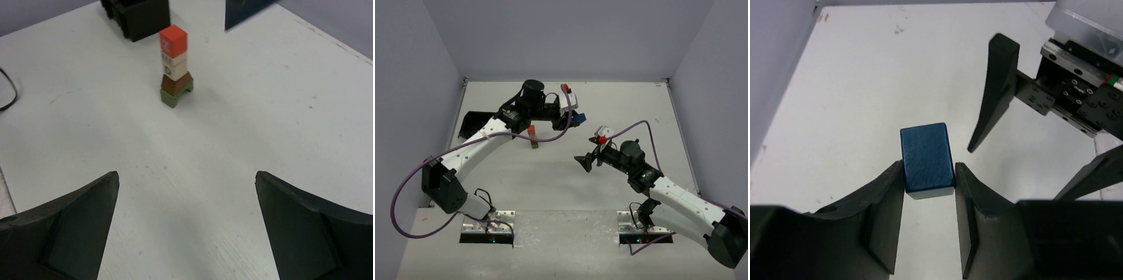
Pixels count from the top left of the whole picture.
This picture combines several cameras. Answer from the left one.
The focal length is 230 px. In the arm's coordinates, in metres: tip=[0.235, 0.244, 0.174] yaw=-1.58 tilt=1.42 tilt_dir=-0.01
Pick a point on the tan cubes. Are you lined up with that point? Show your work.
Tan cubes: pixel (176, 65)
Going straight down, the gripper lands at: (189, 228)
Offset right in the image: about -0.021 m
Offset up in the image: about 0.224 m
Image right, in the arm's axes = (cos(yaw), sin(yaw)) = (cos(-1.58), sin(-1.58)) = (-0.009, -1.000)
Image up, in the arm's axes = (-sin(yaw), cos(yaw)) = (1.000, -0.009)
Move = offset right * image right + offset up * image up = -0.021 * (-0.009, -1.000) + 0.224 * (1.000, -0.009) = (0.224, 0.019) m
New position = tip + move = (0.235, 0.244) + (0.224, 0.019) = (0.459, 0.263) m
Distance to move = sqrt(0.224^2 + 0.019^2) = 0.225 m
Lined up (within 0.02 m)? 0.225 >= 0.02, so no
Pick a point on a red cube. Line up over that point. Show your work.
Red cube: pixel (173, 41)
Going straight down, the gripper lands at: (189, 228)
Offset right in the image: about -0.023 m
Offset up in the image: about 0.225 m
Image right, in the arm's axes = (cos(yaw), sin(yaw)) = (cos(-1.58), sin(-1.58)) = (-0.009, -1.000)
Image up, in the arm's axes = (-sin(yaw), cos(yaw)) = (1.000, -0.009)
Move = offset right * image right + offset up * image up = -0.023 * (-0.009, -1.000) + 0.225 * (1.000, -0.009) = (0.225, 0.021) m
New position = tip + move = (0.235, 0.244) + (0.225, 0.021) = (0.460, 0.265) m
Distance to move = sqrt(0.225^2 + 0.021^2) = 0.226 m
Lined up before moving (within 0.02 m)? 0.226 >= 0.02, so no
